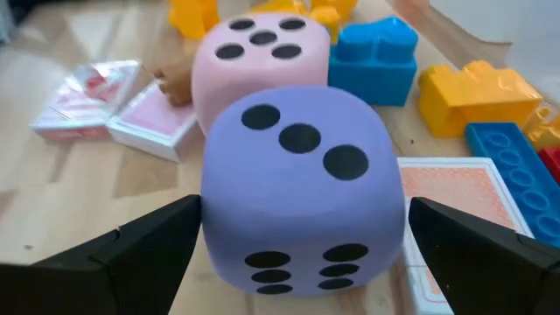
Would a small leftward step of the gripper, as seen by the wrist camera, shrink its side-to-side gap to the card pack located at [455, 189]?
A) no
B) yes
A
Suppose a depth-based mist overlay is applied to the picture. Which of the purple die located at [297, 166] or the card pack located at [455, 189] would be hidden more by the mist?
A) the purple die
B) the card pack
B
If a robot wrongly reported which side of the card pack located at [455, 189] the purple die located at [297, 166] is on, what did it report, right or left?
A) right
B) left
A
